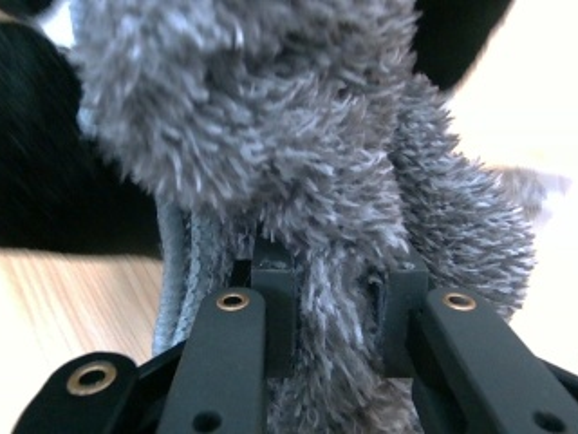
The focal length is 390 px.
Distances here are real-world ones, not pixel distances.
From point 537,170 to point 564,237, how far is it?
0.032 metres

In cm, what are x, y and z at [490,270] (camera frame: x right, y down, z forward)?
(5.1, 1.4, 10.0)

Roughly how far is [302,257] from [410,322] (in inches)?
0.99

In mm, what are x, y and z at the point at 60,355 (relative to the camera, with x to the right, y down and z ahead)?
(-91, 55, 155)

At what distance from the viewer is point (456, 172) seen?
0.108 meters

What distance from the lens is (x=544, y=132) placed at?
176 millimetres

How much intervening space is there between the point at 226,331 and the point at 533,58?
216 mm

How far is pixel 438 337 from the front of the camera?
0.065 metres

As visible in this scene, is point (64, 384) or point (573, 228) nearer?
point (64, 384)

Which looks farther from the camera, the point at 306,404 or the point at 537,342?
the point at 537,342

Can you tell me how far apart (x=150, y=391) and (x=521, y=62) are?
22.3cm

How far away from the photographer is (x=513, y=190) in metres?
0.163

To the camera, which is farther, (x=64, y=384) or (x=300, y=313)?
(x=300, y=313)

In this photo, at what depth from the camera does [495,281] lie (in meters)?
0.099

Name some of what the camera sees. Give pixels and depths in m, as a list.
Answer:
- grey fuzzy cloth [306, 181]: 0.083 m

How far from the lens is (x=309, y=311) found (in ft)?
0.263

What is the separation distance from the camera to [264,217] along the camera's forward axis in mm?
88

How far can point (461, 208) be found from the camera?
0.344ft
